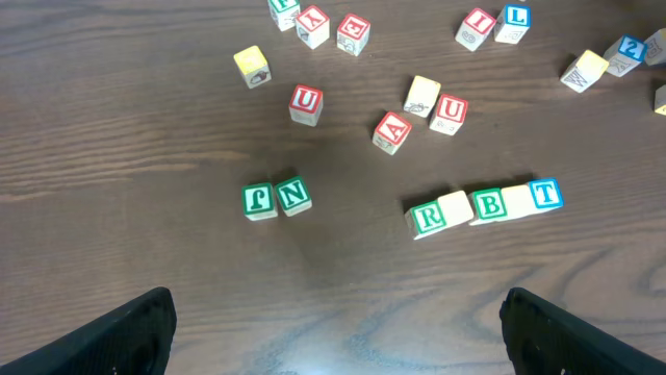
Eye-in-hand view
Someone faces the lens and wants the yellow block at (251,60). Starting from the pale block at (424,92), which way should they reach, their left or right?
right
Would moving the gripper rightward in the image take it from the pale block at (424,92) toward the yellow block at (251,60)?
no
